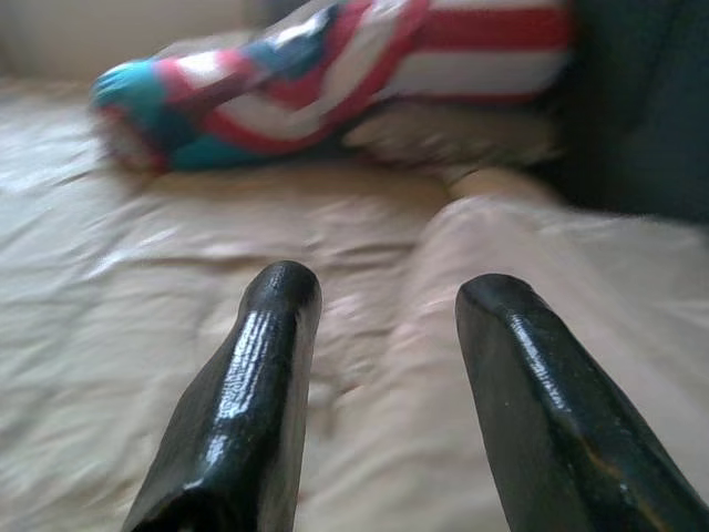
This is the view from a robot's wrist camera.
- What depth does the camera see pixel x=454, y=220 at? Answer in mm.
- Roughly 593 mm.
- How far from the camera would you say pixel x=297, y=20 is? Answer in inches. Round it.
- Roughly 38 in.
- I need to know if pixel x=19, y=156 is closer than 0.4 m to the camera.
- No.
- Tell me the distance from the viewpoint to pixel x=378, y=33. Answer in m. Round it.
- Roughly 0.75 m.
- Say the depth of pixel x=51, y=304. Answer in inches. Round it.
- Roughly 21 in.
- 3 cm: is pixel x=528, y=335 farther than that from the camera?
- Yes.
